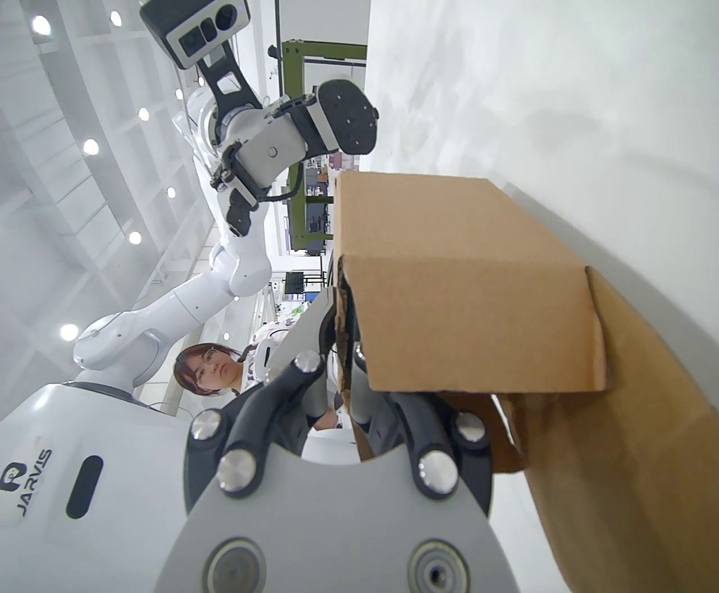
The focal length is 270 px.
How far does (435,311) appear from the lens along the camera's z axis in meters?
0.077

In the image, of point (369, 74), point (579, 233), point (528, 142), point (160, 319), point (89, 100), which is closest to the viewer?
point (579, 233)

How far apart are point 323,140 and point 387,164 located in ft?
0.531

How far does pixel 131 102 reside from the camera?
3.889m

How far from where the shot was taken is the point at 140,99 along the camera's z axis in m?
4.028

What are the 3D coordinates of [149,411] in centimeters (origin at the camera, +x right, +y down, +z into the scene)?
(-32.1, 21.0, 39.4)

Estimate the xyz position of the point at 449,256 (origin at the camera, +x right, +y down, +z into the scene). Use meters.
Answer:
(0.029, -0.007, 0.083)

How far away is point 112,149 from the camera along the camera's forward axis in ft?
12.095

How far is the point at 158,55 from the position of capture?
163.79 inches

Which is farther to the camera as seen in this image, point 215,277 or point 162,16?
point 215,277

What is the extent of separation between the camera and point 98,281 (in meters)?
3.659

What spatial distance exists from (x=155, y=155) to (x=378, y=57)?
18.380 feet

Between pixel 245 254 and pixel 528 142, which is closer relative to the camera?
pixel 528 142

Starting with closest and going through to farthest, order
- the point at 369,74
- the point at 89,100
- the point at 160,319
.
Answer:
the point at 369,74
the point at 160,319
the point at 89,100

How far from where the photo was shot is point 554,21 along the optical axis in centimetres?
10.1

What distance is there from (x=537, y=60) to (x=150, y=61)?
245.63 inches

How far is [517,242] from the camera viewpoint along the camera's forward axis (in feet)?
0.298

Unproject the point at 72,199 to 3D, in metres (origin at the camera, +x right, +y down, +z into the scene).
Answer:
(-3.798, -1.039, 3.332)

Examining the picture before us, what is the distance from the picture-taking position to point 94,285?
3605 millimetres

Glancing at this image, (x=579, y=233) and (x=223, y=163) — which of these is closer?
(x=579, y=233)

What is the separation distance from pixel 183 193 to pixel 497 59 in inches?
243.86

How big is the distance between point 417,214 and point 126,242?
550.0cm

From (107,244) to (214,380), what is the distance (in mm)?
4424
